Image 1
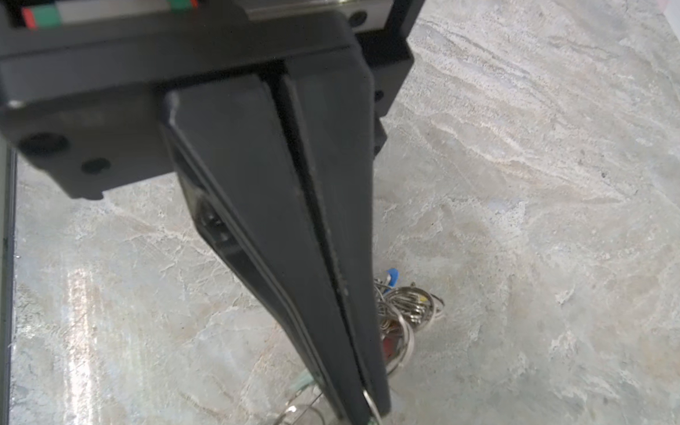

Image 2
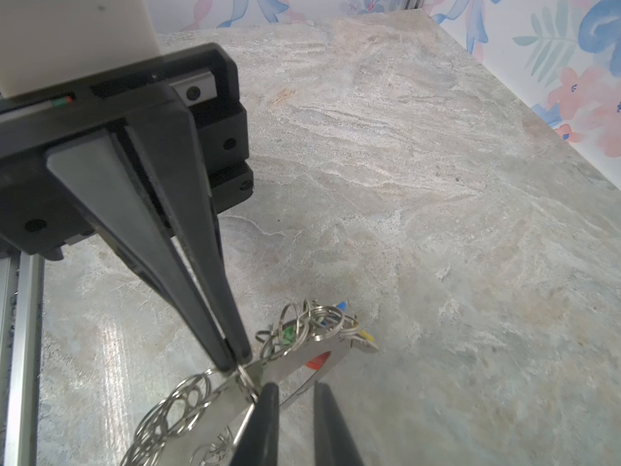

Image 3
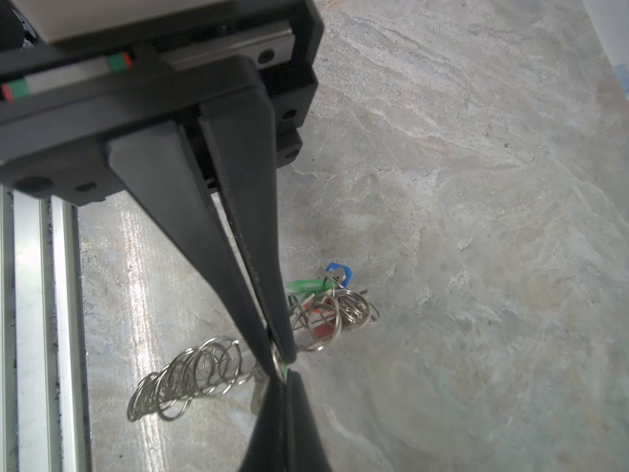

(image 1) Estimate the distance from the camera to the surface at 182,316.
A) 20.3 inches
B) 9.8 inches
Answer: B)
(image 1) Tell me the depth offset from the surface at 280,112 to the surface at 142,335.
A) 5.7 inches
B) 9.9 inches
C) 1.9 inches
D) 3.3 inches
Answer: A)
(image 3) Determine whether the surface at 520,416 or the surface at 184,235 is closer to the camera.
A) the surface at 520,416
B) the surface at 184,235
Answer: B)
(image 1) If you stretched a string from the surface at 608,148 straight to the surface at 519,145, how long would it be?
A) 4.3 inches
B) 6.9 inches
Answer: A)
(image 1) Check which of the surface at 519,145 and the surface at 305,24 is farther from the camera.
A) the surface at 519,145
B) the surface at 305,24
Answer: A)
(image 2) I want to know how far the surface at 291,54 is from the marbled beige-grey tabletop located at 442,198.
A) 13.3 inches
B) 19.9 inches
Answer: A)
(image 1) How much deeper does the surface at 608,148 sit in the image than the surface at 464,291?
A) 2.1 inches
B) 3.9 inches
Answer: B)
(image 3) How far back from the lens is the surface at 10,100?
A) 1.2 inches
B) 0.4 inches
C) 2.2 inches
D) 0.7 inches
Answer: C)
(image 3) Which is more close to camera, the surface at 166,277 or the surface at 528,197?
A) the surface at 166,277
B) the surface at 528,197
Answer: A)
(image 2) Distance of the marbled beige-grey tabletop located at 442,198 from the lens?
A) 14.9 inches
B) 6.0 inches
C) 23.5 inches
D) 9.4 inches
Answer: A)
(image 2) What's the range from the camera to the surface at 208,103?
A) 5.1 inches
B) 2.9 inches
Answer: A)
